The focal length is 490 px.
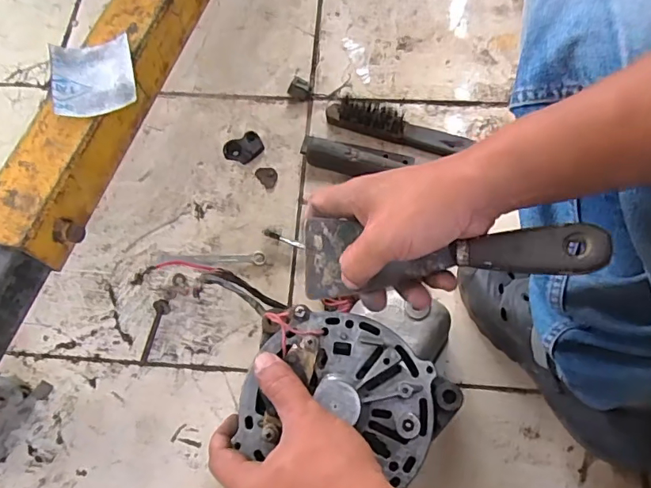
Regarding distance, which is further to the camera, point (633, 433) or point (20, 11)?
point (20, 11)

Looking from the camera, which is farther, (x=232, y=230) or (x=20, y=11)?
(x=20, y=11)

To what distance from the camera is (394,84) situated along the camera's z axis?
0.745 metres

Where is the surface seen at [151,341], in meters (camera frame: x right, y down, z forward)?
(-0.215, 0.121, 0.604)

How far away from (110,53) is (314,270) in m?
0.389

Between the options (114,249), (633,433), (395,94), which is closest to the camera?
(633,433)

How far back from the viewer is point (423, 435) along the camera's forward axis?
0.338 meters

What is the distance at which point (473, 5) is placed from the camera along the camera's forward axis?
789 millimetres

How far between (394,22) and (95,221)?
1.791 ft

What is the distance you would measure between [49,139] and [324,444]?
1.427 feet

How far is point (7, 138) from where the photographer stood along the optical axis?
2.318 feet

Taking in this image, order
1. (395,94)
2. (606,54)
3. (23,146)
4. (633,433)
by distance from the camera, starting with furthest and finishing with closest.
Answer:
(395,94), (23,146), (633,433), (606,54)

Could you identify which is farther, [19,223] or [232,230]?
[232,230]

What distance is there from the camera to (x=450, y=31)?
0.777m

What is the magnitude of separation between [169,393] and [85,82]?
36.6 centimetres

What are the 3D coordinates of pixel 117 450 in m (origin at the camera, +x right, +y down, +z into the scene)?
(-0.238, 0.236, 0.559)

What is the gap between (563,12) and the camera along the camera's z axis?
33.7cm

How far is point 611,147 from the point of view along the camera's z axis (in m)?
0.265

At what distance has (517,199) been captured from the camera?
29.6 centimetres

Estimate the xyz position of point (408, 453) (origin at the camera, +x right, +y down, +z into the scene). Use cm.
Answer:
(5.6, 14.3, 33.4)

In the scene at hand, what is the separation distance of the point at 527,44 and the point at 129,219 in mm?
529

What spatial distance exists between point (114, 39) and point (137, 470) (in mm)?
492

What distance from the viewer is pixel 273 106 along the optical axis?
73.8 cm
